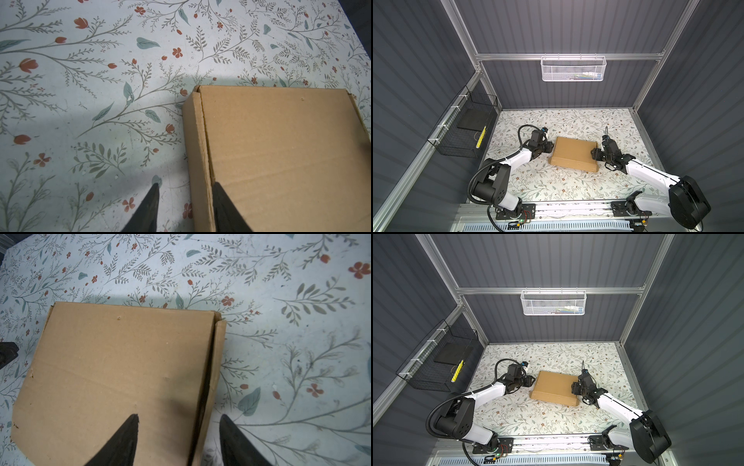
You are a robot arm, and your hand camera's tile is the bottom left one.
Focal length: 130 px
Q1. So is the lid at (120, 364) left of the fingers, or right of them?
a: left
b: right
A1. a

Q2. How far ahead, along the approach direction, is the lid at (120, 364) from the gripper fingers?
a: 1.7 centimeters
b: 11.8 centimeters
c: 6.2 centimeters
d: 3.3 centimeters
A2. c

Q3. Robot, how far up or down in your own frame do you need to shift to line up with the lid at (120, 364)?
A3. 0.4 centimeters up.

